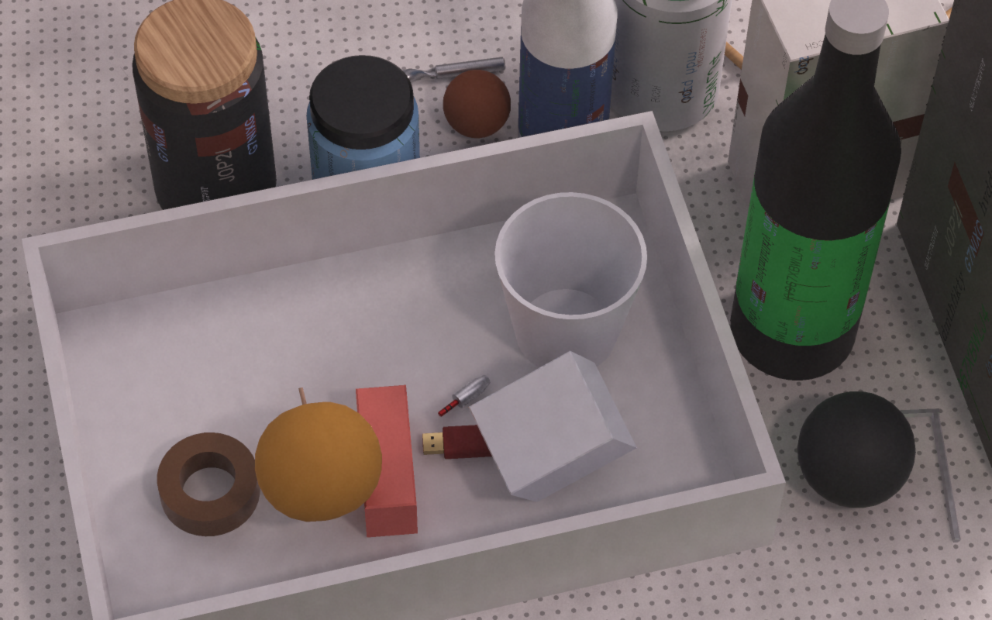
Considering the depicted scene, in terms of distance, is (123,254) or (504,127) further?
(504,127)

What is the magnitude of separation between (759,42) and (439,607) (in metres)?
0.373

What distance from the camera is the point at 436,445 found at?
4.764 ft

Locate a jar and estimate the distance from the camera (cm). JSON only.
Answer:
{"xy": [361, 116], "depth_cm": 146.4}

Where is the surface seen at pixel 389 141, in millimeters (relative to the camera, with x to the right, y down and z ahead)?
(-63, -99, 1469)

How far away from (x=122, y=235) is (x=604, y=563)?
33.9cm

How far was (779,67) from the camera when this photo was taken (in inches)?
55.93

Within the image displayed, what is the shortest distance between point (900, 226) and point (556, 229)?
224mm

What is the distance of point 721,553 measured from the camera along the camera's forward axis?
142.4 cm

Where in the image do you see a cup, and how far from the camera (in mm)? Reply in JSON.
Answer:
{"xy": [570, 274], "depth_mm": 1504}

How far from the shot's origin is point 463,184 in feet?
4.925

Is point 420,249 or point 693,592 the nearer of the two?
point 693,592

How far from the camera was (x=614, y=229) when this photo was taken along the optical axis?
1.460m

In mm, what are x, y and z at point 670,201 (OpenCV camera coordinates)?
(102, -64, 1466)

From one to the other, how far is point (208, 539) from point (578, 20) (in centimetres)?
36.6

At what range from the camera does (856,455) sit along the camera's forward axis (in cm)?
139.4

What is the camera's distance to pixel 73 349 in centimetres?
149.3

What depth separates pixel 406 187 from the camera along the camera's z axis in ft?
4.885
